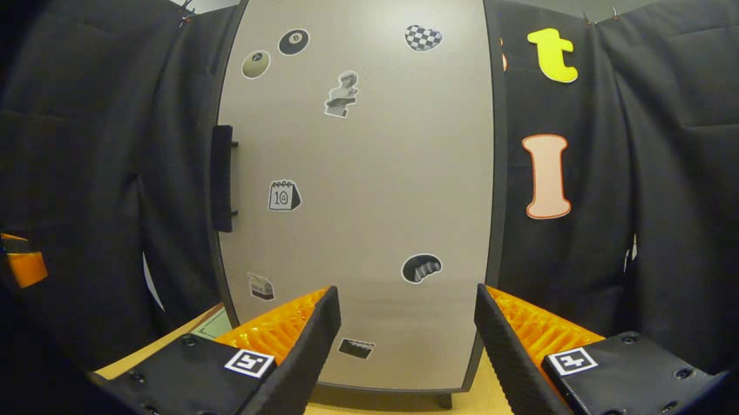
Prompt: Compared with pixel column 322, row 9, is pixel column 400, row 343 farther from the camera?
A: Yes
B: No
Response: A: Yes

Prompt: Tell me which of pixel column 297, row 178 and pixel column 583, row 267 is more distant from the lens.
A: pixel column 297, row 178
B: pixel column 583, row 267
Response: B: pixel column 583, row 267

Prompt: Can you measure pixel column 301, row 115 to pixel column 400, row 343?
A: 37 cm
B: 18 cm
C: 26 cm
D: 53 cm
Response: A: 37 cm

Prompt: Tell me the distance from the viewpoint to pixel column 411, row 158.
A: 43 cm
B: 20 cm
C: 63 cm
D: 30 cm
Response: D: 30 cm

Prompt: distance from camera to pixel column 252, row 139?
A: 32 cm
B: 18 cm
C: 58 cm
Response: A: 32 cm

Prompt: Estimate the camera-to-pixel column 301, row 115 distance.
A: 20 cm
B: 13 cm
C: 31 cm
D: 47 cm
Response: C: 31 cm

